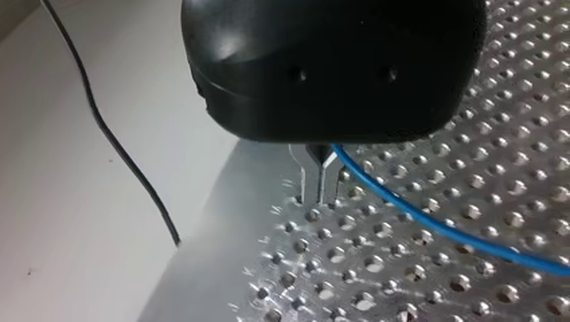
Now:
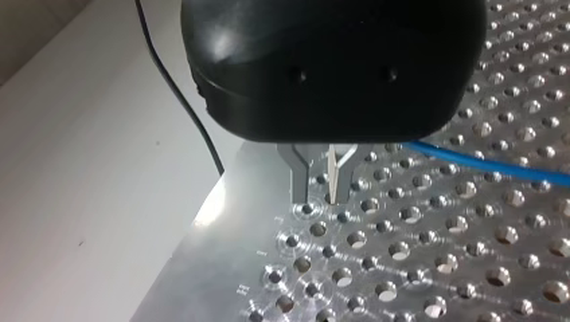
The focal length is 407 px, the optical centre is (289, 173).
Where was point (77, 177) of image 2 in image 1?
[24, 200]
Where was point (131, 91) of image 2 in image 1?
[80, 106]
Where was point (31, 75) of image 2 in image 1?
out of view
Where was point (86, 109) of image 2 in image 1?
[32, 125]
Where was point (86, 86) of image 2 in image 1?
[32, 101]
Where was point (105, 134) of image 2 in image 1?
[54, 153]
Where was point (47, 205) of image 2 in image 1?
out of view
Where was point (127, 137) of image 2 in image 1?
[77, 155]
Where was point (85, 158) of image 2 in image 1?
[33, 179]
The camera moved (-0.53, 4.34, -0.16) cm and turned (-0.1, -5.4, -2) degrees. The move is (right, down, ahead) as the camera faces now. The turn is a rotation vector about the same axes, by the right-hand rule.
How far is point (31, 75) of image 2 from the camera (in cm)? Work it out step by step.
Match in image 1: out of view, so can't triangulate
Depth ≈ 199.2 cm
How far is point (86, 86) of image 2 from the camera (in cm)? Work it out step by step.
Match in image 1: (32, 101)
Lens distortion: small
With the camera's turn undone = (32, 101) rotated by (0.1, 5.4, 2) degrees = (85, 96)
Disparity in y = 96 − 86 = 10 px
Pixels from centre = 96 − 173 = -77 px
Depth = (focal length × move down − pixels from centre × move ahead) / disparity = (407 × 4.34 − (-77) × (-0.16)) / 10 = (1766.38 − 12.32) / 10 = 1754.06 / 10 = 175.4 cm
